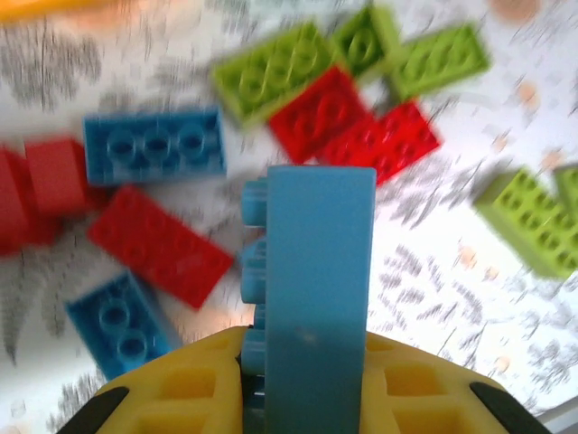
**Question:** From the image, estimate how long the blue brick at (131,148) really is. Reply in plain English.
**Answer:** 62 mm, roughly.

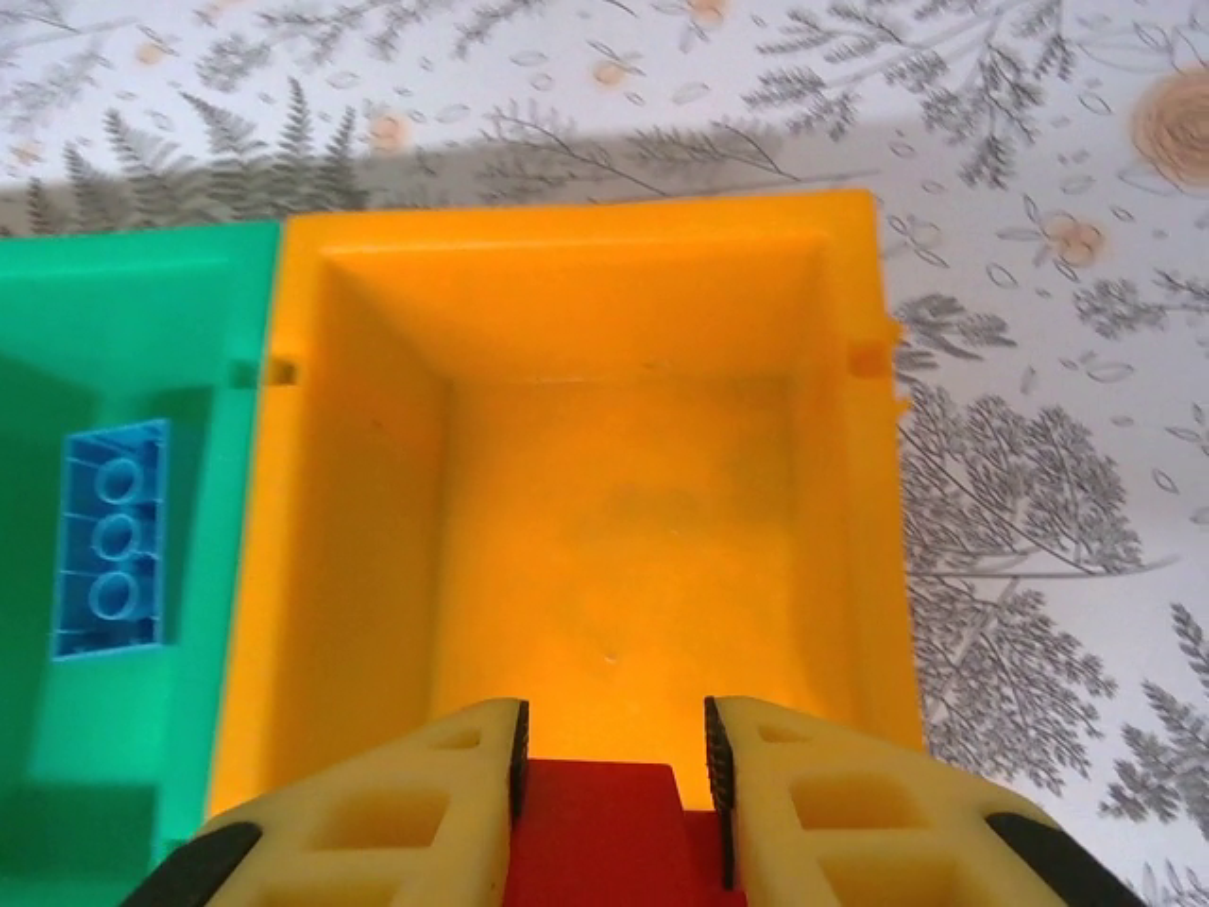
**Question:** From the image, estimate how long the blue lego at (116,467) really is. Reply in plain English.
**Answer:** 61 mm, roughly.

